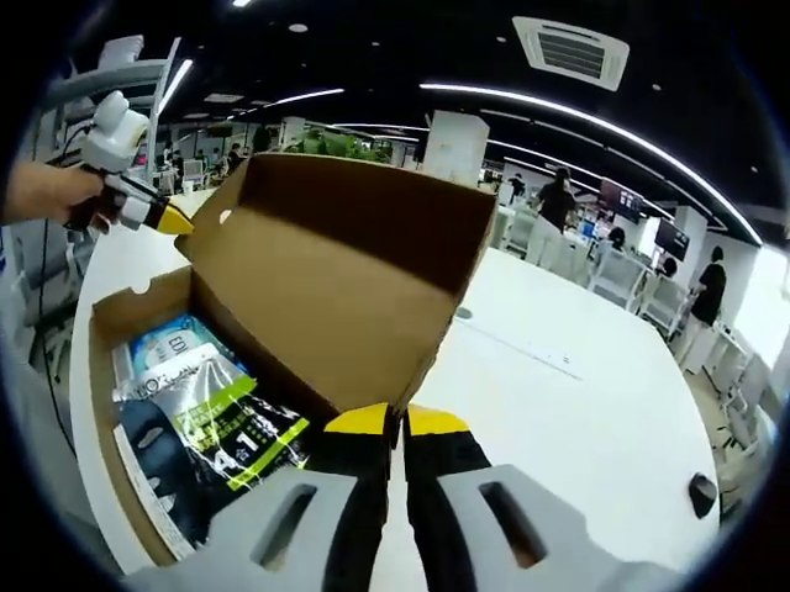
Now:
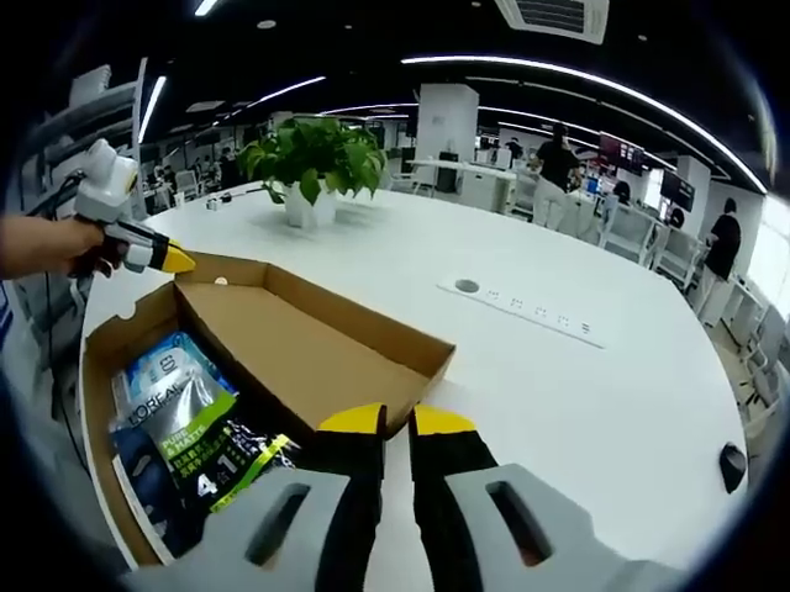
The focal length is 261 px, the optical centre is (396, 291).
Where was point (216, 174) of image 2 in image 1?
[223, 168]
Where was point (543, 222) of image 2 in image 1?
[536, 261]
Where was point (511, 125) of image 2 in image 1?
[516, 161]
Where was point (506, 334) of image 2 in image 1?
[495, 358]
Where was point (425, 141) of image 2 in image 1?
[430, 167]
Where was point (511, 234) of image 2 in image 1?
[505, 270]
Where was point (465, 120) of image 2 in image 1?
[473, 151]
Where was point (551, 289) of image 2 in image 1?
[538, 323]
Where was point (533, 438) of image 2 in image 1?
[515, 448]
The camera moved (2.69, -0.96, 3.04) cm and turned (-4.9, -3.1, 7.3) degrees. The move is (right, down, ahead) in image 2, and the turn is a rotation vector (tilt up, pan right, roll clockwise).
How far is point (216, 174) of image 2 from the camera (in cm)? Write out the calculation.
Same point in image 1: (223, 168)
Lens distortion: too large to triangulate
Depth by eye: about 424.8 cm
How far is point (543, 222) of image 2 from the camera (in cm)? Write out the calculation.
Same point in image 1: (536, 261)
Lens distortion: too large to triangulate
Depth by eye: about 230.9 cm
